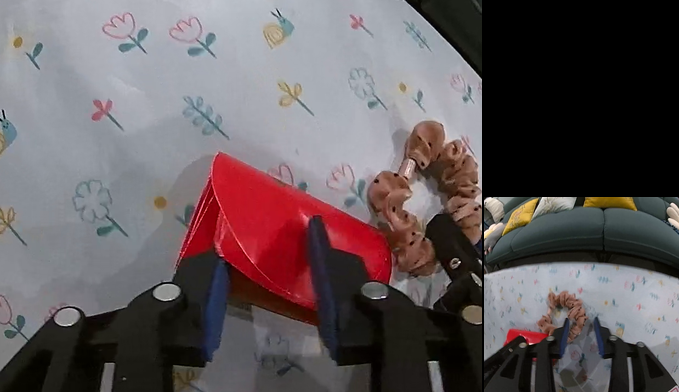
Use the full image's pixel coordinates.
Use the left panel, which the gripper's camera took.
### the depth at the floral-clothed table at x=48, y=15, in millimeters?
~119 mm.

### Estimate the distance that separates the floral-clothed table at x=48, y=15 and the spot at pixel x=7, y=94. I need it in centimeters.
~4.1 cm.

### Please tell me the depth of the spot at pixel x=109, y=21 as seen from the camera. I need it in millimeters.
~126 mm.

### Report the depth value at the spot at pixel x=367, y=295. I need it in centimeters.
~7.9 cm.

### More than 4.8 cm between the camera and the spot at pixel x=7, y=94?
Yep.

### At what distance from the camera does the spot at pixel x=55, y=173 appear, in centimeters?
~12.0 cm.

